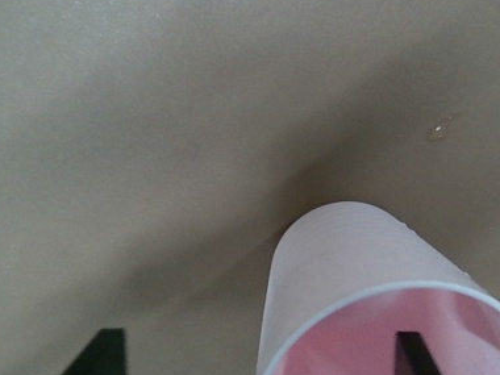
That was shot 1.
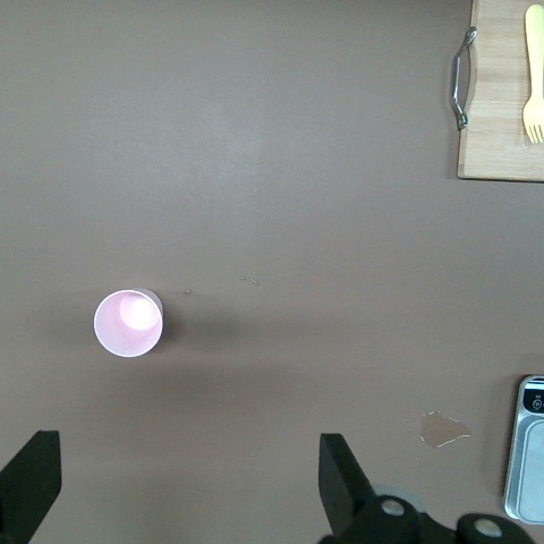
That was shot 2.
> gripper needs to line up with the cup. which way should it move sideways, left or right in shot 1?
Right.
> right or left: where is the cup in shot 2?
Left.
